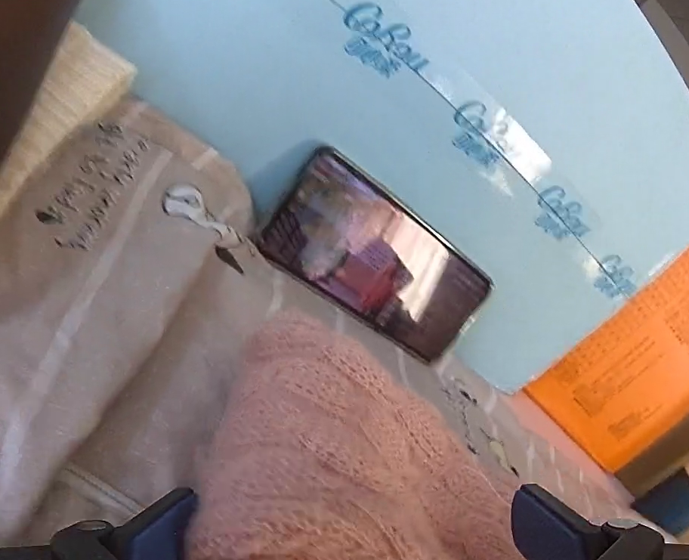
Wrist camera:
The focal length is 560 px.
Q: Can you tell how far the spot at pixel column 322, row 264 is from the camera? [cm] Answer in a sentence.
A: The spot at pixel column 322, row 264 lies at roughly 33.9 cm from the camera.
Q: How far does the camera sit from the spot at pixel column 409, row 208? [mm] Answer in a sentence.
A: From the lens, the spot at pixel column 409, row 208 is about 352 mm away.
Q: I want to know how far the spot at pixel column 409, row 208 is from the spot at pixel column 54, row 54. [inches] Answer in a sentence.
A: In the real scene, the spot at pixel column 409, row 208 and the spot at pixel column 54, row 54 are separated by 9.1 in, point to point.
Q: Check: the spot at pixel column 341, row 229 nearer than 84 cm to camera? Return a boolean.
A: True
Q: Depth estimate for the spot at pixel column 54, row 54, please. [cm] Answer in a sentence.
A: The spot at pixel column 54, row 54 is at a depth of 17.8 cm.
